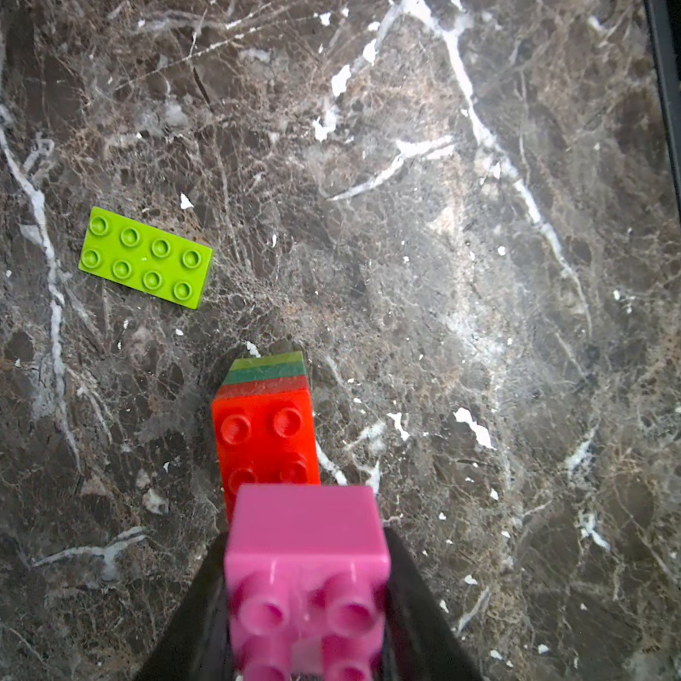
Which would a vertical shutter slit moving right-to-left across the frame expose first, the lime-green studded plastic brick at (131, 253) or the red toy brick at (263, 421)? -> the red toy brick
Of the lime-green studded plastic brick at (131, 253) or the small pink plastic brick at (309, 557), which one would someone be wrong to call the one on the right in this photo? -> the lime-green studded plastic brick
